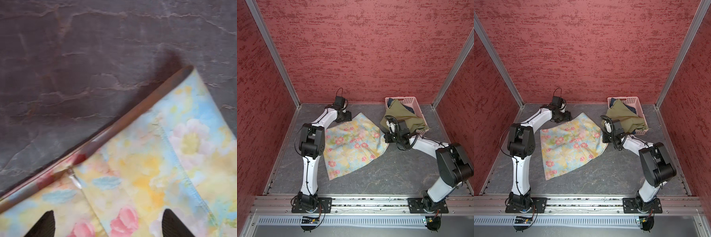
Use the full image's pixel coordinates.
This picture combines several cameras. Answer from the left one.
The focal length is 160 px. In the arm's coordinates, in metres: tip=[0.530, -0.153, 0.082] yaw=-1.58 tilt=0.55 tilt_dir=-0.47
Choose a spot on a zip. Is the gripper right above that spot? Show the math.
Zip: at (74, 177)
Where the gripper would land: (90, 186)
Error right in the image ≈ -0.015 m
Error up in the image ≈ 0.009 m
Image right, in the arm's axes = (cos(yaw), sin(yaw)) = (cos(-1.58), sin(-1.58)) = (-0.009, -1.000)
Image up, in the arm's axes = (-sin(yaw), cos(yaw)) = (1.000, -0.009)
Move = error right × image right + error up × image up = -0.015 × (-0.009, -1.000) + 0.009 × (1.000, -0.009) = (0.009, 0.015) m
New position = tip + move = (0.530, -0.153) + (0.009, 0.015) = (0.539, -0.138) m
Length of the move = √(0.009² + 0.015²) = 0.017 m
Lined up (within 0.02 m)? 0.017 < 0.02, so yes
